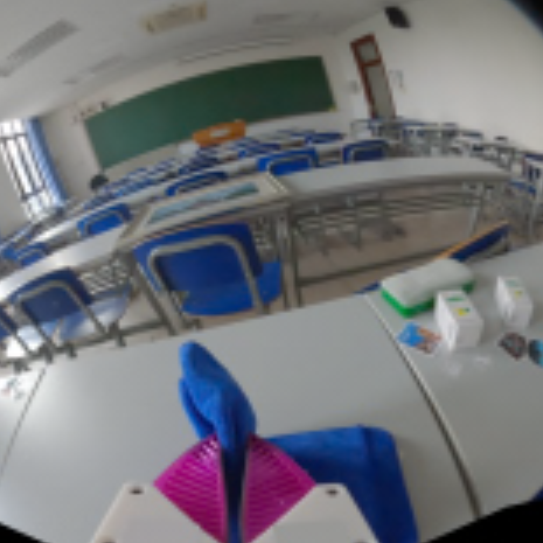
Q1. How much distance lies between the green-and-white box near (425, 285) and the blue towel near (334, 471), point to point?
A1. about 0.30 metres

Q2. depth check: the blue towel near (334, 471) vs the green chalkboard near (208, 103), which is farther
A2. the green chalkboard

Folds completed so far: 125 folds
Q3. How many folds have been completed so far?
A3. 125 folds

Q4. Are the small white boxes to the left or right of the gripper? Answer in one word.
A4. Right

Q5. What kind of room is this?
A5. A classroom

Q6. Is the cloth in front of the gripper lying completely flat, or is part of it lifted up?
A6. Part of the cloth is lifted up between the gripper's jaws.

